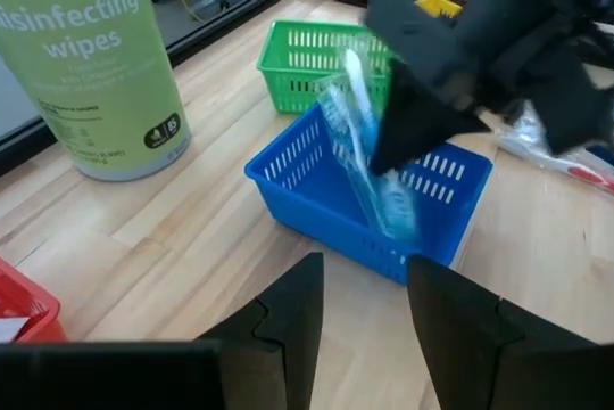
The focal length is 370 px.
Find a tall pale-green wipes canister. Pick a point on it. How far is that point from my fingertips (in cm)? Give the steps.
Where the fingertips would meet: at (368, 272), depth ≈ 11.0 cm
Tall pale-green wipes canister: at (86, 92), depth ≈ 25.5 cm
Forward = object depth − fingertip depth = 25.5 − 11.0 = 14.5 cm
Right of the fingertips ≈ -18.3 cm
Down from the fingertips ≈ -10.0 cm
Straight-line distance = √(forward² + right² + down²) = √(14.5² + (-18.3)² + (-10.0)²) = 25.4 cm
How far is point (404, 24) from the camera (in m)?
0.164
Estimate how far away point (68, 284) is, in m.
0.257
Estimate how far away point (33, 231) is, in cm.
28.3
